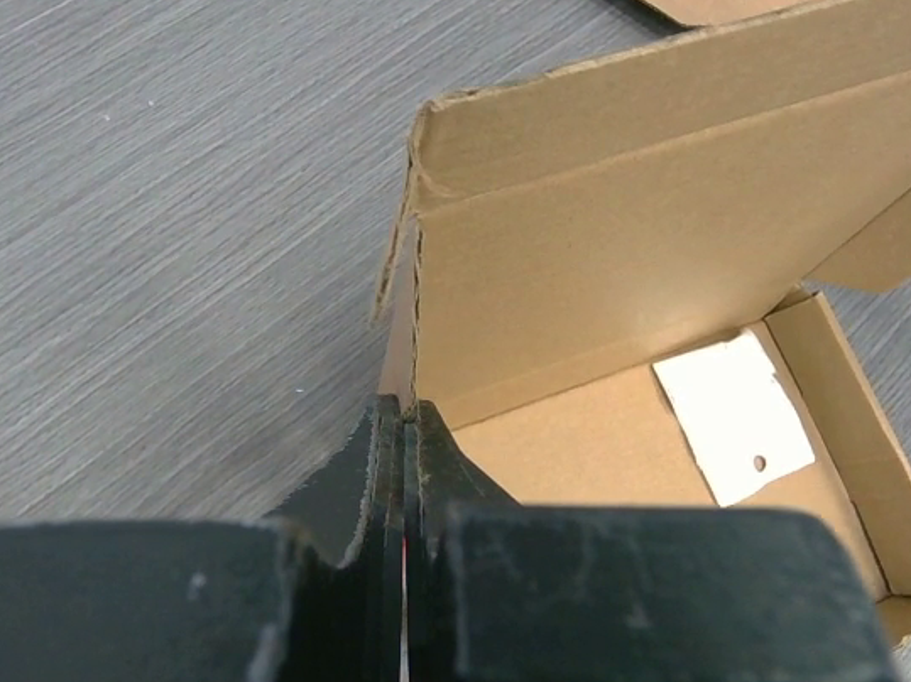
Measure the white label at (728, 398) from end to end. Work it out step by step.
True size ≈ 6.3 cm
Opposite edges: (705, 347), (768, 484)
Size in the image = √((768 − 705)² + (484 − 347)²) = 151 px
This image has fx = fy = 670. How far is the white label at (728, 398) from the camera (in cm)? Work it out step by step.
Distance = focal length × true size / size in the image = 670 × 6.3 / 151 = 28.0 cm
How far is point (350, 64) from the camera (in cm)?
32.5
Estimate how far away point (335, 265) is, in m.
0.294
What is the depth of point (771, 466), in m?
0.280
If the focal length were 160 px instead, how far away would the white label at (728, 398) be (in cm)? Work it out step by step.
Distance = focal length × true size / size in the image = 160 × 6.3 / 151 = 6.7 cm
